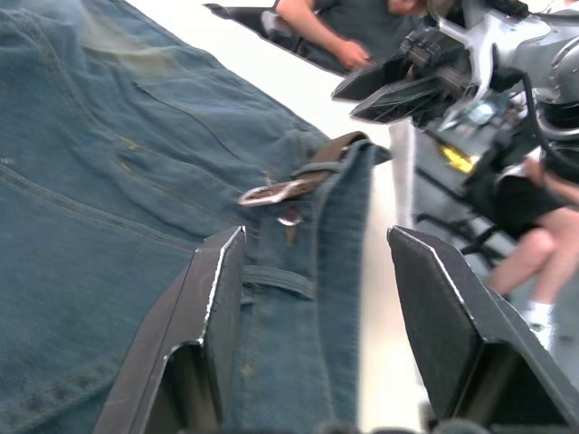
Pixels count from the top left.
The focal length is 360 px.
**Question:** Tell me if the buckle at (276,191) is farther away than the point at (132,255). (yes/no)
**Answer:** Yes.

